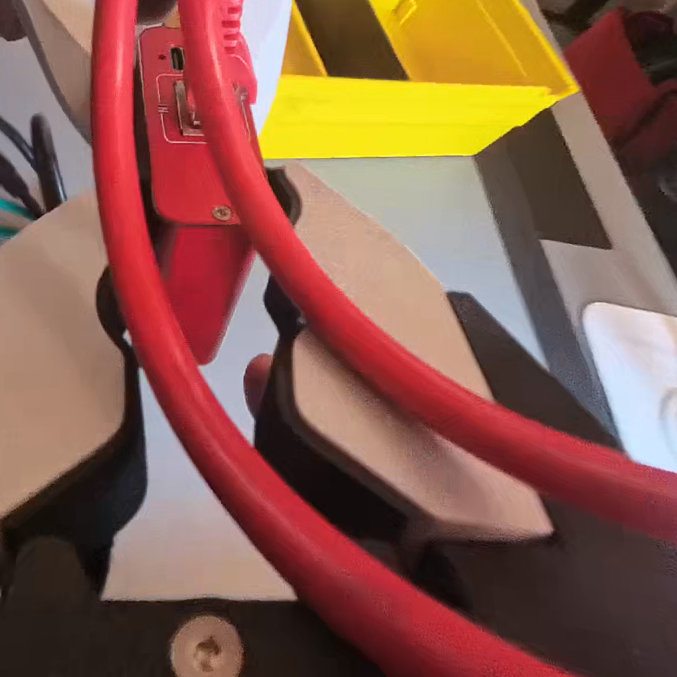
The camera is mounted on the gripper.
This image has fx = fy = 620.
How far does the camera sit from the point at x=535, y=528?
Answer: About 7.3 centimetres.
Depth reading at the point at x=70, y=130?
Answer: It's roughly 37.1 centimetres from the lens.
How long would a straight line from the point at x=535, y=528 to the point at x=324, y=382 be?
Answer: Around 2.7 centimetres, point to point.
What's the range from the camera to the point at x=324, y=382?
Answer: Maybe 8.2 centimetres.
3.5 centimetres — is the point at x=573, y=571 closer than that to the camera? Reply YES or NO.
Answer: NO
